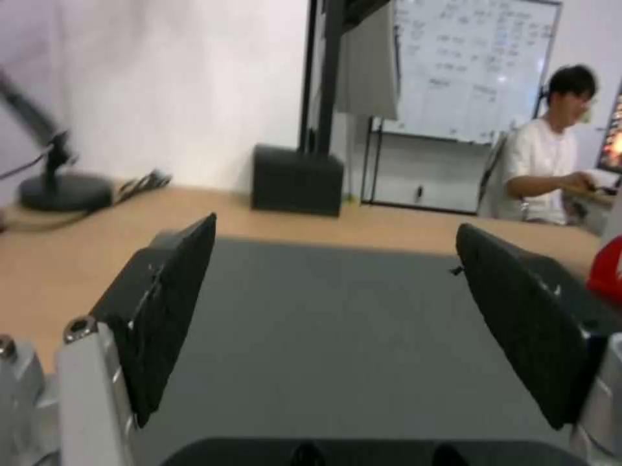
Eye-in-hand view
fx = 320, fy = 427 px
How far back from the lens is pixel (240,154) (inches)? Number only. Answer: 31.3
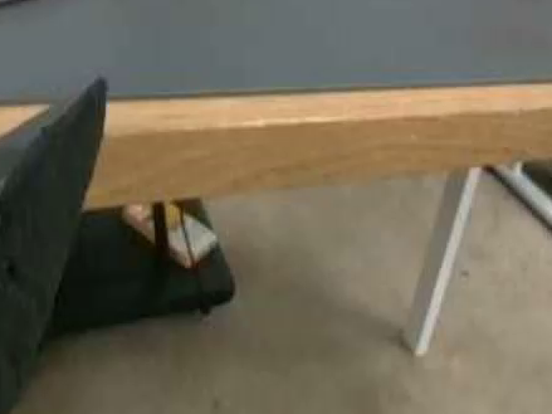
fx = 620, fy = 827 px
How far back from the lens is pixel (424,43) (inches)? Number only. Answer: 11.8
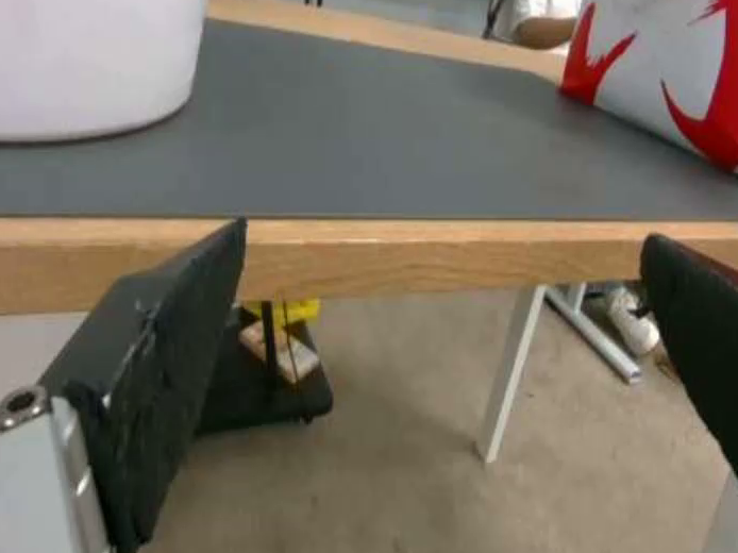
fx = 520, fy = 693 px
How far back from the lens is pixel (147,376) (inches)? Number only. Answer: 3.5
